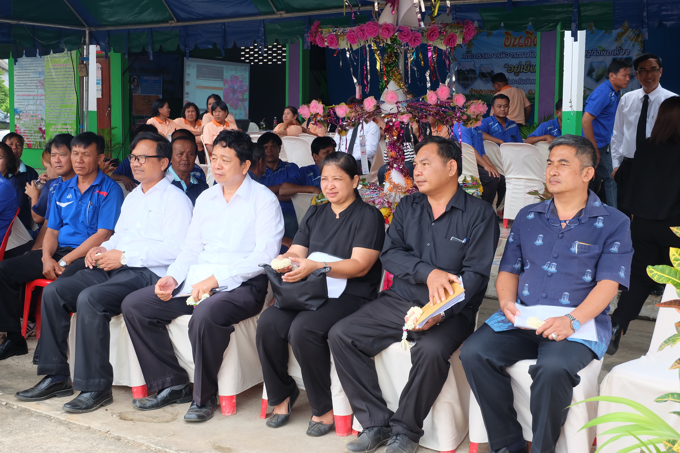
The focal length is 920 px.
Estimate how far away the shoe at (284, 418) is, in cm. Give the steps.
Edges: (299, 389), (267, 426)
Actual span across the view: about 21.2 cm
Apparent span = sqrt((299 - 267)^2 + (426 - 389)^2) = 49 px
Depth = focal length * actual span / apparent span = 920 * 21.2 / 49 = 398.0 cm
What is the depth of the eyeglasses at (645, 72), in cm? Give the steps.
Edges: (635, 73), (659, 69)
Actual span across the view: about 16.5 cm
Apparent span = sqrt((659 - 635)^2 + (73 - 69)^2) = 24 px
Depth = focal length * actual span / apparent span = 920 * 16.5 / 24 = 632.5 cm
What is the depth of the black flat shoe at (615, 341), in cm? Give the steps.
Edges: (618, 324), (611, 355)
Actual span across the view: about 18.5 cm
Apparent span = sqrt((618 - 611)^2 + (355 - 324)^2) = 32 px
Depth = focal length * actual span / apparent span = 920 * 18.5 / 32 = 531.9 cm
